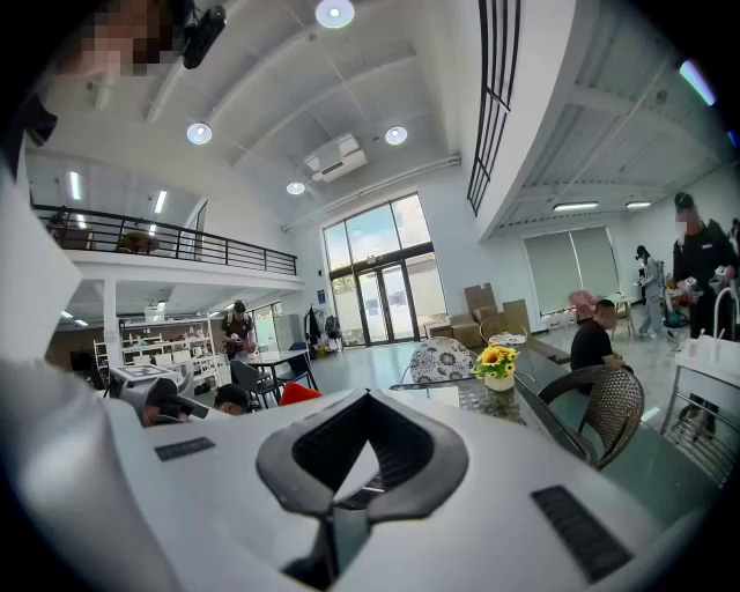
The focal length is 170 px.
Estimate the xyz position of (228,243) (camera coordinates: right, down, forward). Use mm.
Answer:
(-3473, -1463, 3452)

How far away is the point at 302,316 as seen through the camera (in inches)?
206.40

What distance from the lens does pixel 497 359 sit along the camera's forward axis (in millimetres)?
557

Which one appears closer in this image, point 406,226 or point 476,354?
point 476,354

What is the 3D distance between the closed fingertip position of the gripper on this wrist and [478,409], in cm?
62.7

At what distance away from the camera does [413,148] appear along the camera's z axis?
3820 mm

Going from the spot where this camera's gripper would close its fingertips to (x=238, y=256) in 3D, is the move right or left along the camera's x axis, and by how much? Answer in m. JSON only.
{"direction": "left", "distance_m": 3.310}

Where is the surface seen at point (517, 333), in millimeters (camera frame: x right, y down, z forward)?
(3186, 660, 3115)

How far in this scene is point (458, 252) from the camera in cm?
379.8

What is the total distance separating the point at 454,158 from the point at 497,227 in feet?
6.827

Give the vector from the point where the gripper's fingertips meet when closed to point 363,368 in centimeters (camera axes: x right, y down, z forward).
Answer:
(-12.7, 118.4, 309.5)

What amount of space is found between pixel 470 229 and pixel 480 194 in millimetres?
860

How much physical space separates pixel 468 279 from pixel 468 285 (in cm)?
13.5

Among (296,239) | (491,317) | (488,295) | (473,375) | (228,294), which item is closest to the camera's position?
(473,375)

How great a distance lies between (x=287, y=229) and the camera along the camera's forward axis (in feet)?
16.747

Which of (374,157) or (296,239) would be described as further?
(296,239)

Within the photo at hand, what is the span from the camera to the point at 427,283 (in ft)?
14.415

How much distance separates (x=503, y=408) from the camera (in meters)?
0.444

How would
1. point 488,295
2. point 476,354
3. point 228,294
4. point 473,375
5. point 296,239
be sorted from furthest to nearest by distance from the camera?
point 296,239, point 228,294, point 488,295, point 476,354, point 473,375

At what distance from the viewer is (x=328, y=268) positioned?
521.3 centimetres

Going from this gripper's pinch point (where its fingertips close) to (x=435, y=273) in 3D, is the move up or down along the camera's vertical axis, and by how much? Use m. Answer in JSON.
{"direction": "up", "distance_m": 0.819}

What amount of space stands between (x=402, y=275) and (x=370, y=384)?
119.84 inches

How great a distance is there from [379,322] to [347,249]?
2.368 metres

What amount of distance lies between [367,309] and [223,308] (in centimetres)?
460.4

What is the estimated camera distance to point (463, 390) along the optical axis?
650mm

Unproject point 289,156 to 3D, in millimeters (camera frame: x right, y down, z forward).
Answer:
(-2103, -3809, 3509)

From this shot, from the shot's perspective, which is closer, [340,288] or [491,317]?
[491,317]
